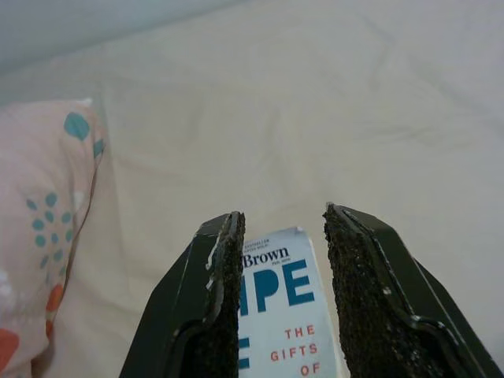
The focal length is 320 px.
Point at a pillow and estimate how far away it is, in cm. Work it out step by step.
Pixel: (51, 139)
Edge pixels: (52, 101), (52, 331)
Span in pixels = 331 − 101 = 230 px
Physical span ≈ 30.9 cm
Depth = focal length × physical span ÷ span in pixels = 320 × 30.9 ÷ 230 = 43.0 cm
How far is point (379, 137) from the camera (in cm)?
42.2
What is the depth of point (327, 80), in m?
0.517
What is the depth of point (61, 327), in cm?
35.4
